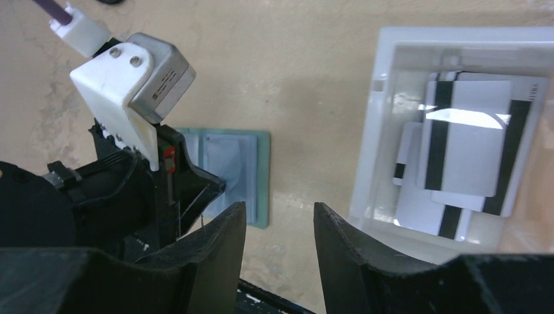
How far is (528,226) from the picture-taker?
202mm

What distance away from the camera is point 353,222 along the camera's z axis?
190mm

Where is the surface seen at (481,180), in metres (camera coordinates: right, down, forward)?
(0.151, 0.015, 0.213)

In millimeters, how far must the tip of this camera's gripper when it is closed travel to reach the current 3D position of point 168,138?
95

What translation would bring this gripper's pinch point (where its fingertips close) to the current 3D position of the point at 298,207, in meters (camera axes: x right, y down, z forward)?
(0.019, 0.021, 0.141)

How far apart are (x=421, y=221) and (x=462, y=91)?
107mm

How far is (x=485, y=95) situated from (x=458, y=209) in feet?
0.29

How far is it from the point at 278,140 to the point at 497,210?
0.19 m

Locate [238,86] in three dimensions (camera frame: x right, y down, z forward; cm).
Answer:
(-4.6, -7.9, 30.1)

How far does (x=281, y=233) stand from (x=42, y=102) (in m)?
0.44

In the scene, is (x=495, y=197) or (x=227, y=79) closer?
(x=495, y=197)

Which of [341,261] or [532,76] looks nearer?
[341,261]

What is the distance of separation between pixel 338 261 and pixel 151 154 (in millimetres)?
136

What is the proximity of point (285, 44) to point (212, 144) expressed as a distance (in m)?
0.13

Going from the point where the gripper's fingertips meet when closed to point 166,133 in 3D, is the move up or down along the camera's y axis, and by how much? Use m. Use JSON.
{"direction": "up", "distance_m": 0.045}

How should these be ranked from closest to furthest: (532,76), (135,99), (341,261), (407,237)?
1. (341,261)
2. (135,99)
3. (532,76)
4. (407,237)

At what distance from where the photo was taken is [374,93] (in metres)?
0.17

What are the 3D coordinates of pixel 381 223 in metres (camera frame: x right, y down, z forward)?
(0.090, 0.056, 0.254)

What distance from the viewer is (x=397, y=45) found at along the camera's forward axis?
6.61 inches

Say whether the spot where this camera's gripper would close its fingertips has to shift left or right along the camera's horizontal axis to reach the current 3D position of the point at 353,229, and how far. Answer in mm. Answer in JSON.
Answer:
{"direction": "right", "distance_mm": 27}

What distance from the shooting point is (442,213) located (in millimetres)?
228

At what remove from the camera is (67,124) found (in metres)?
0.42

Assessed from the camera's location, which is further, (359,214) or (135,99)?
(359,214)

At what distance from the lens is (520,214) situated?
20.6cm

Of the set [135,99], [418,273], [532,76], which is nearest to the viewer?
[418,273]

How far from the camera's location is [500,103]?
20.3 centimetres

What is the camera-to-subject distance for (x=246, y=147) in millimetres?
304
